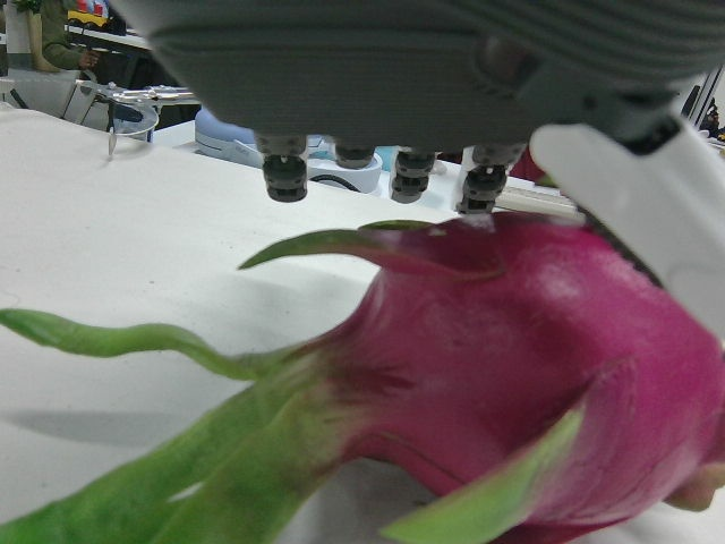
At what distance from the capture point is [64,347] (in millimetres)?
153

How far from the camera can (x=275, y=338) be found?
0.252 meters

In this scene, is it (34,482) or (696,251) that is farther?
(34,482)

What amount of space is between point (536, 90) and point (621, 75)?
0.012 meters

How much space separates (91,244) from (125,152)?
197 millimetres

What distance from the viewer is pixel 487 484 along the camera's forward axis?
0.113 meters

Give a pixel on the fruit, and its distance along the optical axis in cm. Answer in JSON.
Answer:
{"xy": [510, 387], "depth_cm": 13.1}

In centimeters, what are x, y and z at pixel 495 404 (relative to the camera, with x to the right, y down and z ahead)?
(3.3, 3.4, 13.2)

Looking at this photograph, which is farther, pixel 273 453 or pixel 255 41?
pixel 273 453

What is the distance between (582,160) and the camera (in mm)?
80

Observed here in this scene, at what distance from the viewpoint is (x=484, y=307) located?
13.6cm

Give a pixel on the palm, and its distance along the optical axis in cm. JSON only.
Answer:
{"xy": [453, 58], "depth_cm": 7.7}

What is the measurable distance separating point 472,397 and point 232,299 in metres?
0.172

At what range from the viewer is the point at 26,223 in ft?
1.006

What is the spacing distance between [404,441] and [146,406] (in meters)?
0.106

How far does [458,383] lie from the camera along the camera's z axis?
0.443 ft

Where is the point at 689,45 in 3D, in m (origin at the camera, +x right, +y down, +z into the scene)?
(0.040, -0.028, 0.065)

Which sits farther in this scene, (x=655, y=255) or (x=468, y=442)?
(x=468, y=442)

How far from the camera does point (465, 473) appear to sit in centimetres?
13.8
